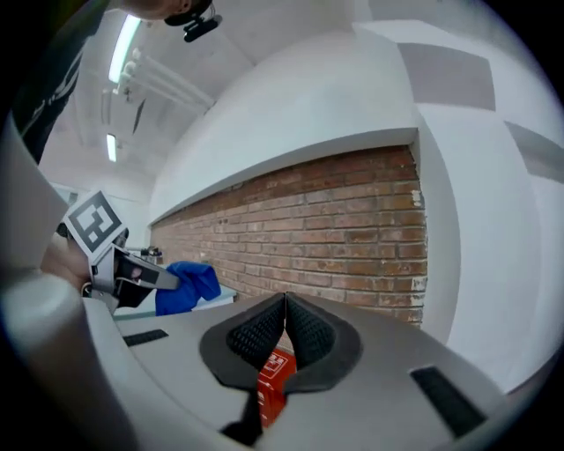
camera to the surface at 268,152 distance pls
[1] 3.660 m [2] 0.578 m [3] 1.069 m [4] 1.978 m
[2] 0.578 m
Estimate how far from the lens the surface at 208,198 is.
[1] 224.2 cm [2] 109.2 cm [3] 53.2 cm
[2] 109.2 cm
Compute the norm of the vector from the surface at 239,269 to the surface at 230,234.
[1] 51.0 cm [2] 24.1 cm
[2] 24.1 cm
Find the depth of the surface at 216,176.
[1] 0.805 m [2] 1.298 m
[1] 0.805 m
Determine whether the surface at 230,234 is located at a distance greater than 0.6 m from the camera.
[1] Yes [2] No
[1] Yes
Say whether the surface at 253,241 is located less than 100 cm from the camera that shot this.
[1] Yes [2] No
[1] Yes
